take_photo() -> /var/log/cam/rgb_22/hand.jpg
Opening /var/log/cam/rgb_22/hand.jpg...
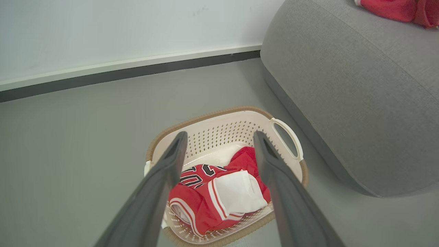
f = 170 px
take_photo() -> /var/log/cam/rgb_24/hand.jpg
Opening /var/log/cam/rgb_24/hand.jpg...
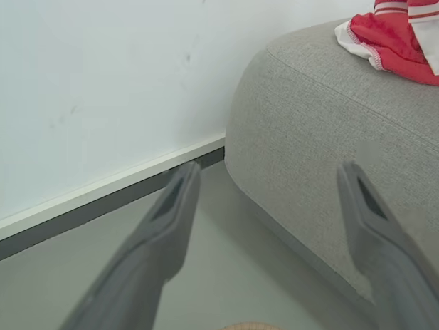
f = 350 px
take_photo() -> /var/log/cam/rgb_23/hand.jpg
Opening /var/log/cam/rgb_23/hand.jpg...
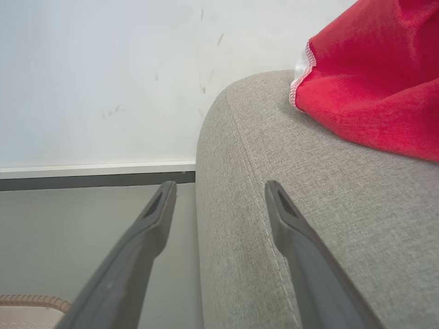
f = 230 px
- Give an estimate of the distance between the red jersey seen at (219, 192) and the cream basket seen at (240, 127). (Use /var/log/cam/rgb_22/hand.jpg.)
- 182mm
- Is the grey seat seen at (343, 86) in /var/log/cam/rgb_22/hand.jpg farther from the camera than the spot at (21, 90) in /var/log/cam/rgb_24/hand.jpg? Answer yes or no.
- no
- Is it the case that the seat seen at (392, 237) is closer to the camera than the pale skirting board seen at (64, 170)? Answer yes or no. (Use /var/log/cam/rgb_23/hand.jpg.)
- yes
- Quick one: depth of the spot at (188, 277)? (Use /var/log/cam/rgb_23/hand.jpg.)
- 405mm
